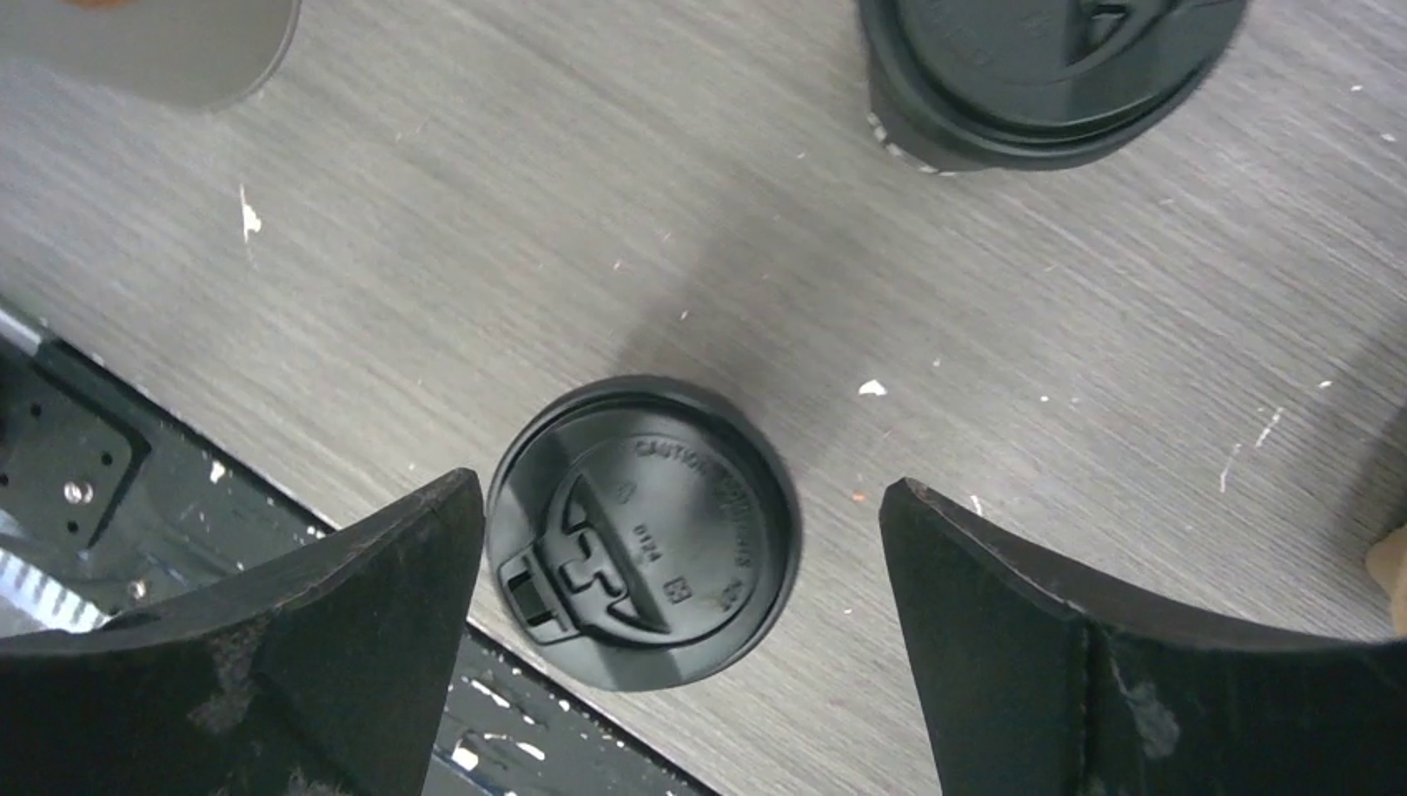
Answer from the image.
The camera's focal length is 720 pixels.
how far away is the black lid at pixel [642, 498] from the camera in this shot 0.192 metres
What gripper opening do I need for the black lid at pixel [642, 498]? 0.083 metres
